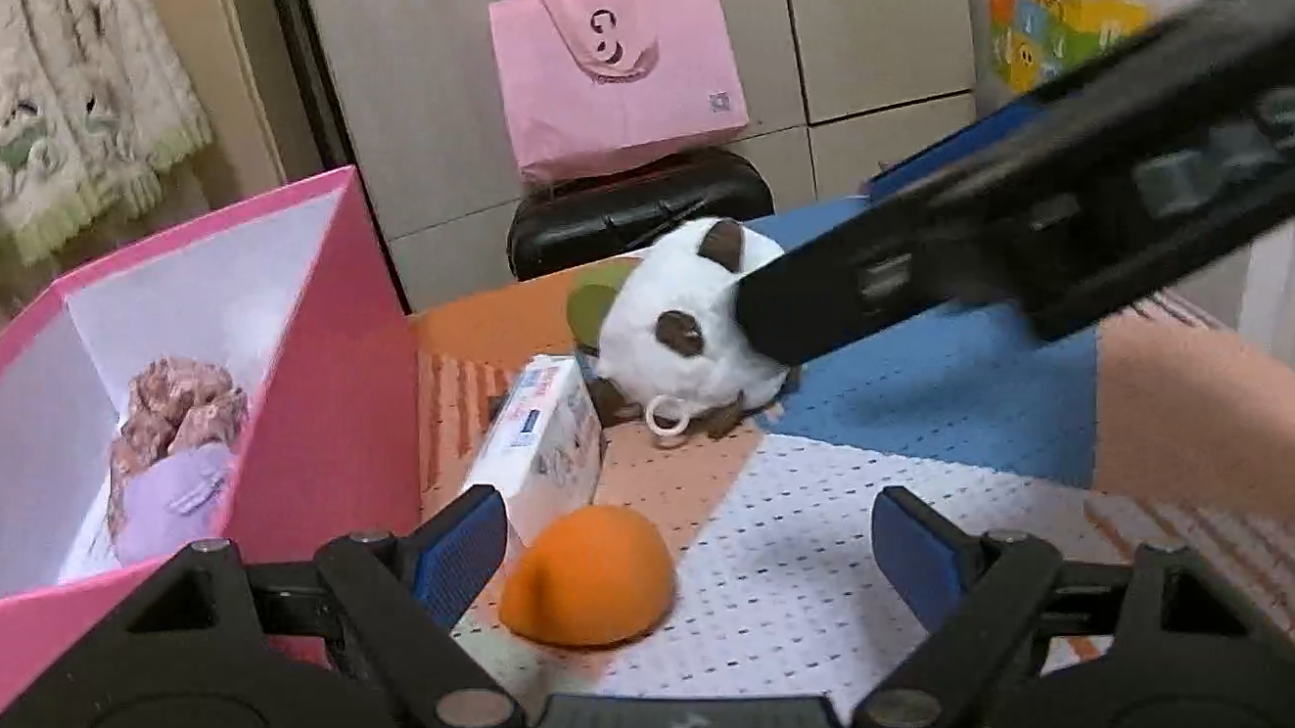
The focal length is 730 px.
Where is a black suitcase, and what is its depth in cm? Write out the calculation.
Pixel: (591, 219)
Endpoints: (508, 241), (759, 175)
Span in pixels = sqrt((759 - 508)**2 + (241 - 175)**2) = 260 px
True span ~ 34.3 cm
Depth = focal length * true span / span in pixels = 730 * 34.3 / 260 = 96.3 cm
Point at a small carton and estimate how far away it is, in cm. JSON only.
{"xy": [537, 454], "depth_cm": 22.4}
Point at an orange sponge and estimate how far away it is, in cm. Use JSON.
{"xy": [597, 577], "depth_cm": 19.1}
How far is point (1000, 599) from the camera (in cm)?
8.0
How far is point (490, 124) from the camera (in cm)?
102.5
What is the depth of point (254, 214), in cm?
32.8
